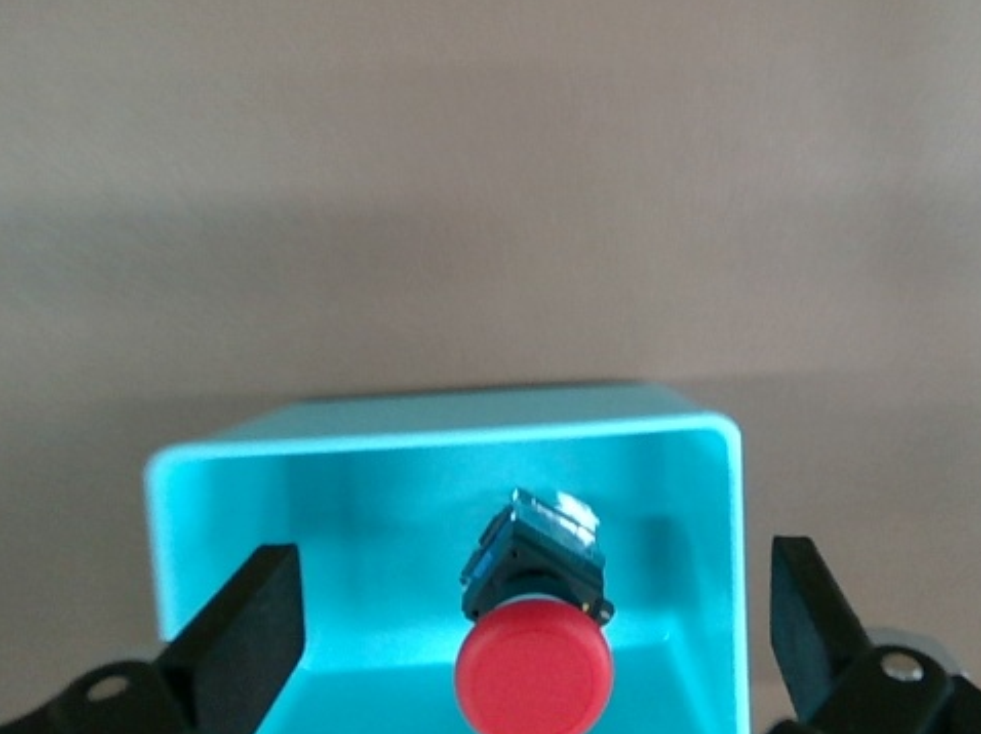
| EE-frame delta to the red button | left: 3 mm / down: 35 mm / forward: 21 mm |
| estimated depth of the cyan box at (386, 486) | 262 mm |
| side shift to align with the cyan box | left: 57 mm |
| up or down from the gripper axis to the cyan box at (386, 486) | down |
